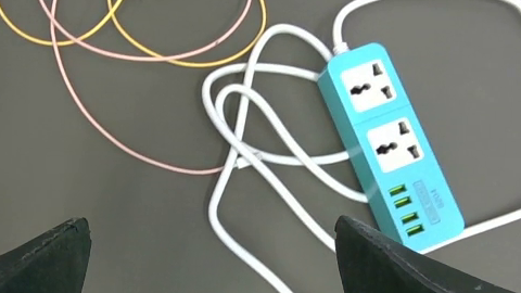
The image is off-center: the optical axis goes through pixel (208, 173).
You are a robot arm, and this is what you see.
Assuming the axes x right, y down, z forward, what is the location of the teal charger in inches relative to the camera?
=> [5.9, 1.0, 12.1]
